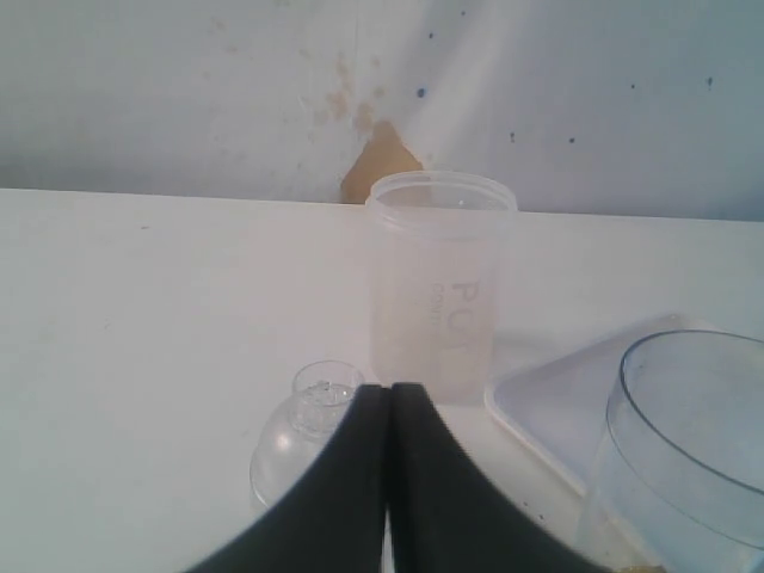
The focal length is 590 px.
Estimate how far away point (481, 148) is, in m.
0.68
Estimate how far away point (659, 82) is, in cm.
64.1
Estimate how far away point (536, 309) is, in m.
0.51
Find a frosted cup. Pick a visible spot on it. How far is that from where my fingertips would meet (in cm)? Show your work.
Where the fingertips would meet: at (388, 416), depth ~ 12.0 cm
Frosted cup: at (438, 223), depth ~ 34.9 cm
Ahead = object depth - fingertip depth = 34.9 - 12.0 = 22.9 cm
Right of the fingertips ~ 3.3 cm
Down from the fingertips ~ -5.4 cm
Straight-line distance = sqrt(ahead**2 + right**2 + down**2) = sqrt(22.9**2 + 3.3**2 + (-5.4)**2) = 23.8 cm
